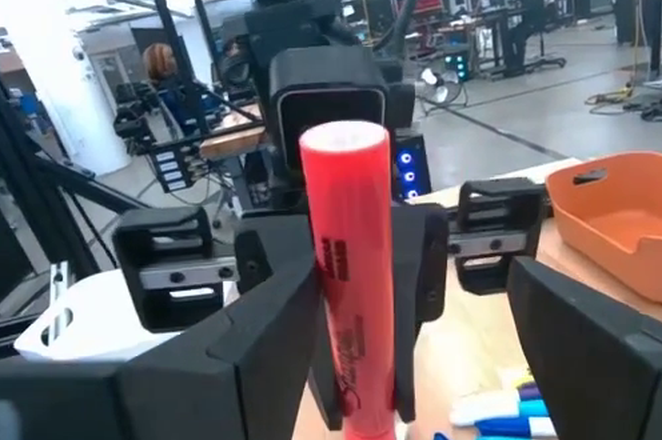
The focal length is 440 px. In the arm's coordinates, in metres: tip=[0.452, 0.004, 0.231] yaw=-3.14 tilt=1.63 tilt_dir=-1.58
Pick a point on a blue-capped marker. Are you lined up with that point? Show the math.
Blue-capped marker: at (527, 427)
Where the gripper would land if it went straight down: (409, 285)
Error right in the picture ≈ 0.062 m
Error up in the picture ≈ 0.150 m (as if seen from straight overhead; perspective puts the point's pixel below the landing spot)
Picture right, in the arm's axes = (cos(yaw), sin(yaw)) = (cos(-3.14), sin(-3.14)) = (-1.000, -0.002)
Picture up, in the arm's axes = (-sin(yaw), cos(yaw)) = (0.002, -1.000)
Move = error right · picture right + error up · picture up = 0.062 · (-1.000, -0.002) + 0.150 · (0.002, -1.000) = (-0.062, -0.150) m
Goal = tip + move = (0.452, 0.004) + (-0.062, -0.150) = (0.390, -0.146) m
Distance to move = √((-0.062)² + (-0.150)²) = 0.162 m
Lined up (within 0.02 m)? 0.162 ≥ 0.02, so no
